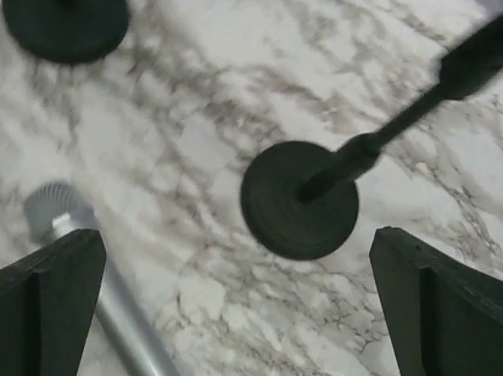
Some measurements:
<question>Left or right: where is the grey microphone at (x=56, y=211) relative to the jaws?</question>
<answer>left</answer>
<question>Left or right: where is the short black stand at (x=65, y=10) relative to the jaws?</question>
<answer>left</answer>
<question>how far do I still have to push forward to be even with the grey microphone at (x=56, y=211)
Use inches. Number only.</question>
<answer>5.8</answer>
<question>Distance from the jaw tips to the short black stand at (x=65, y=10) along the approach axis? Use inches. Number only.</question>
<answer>12.0</answer>
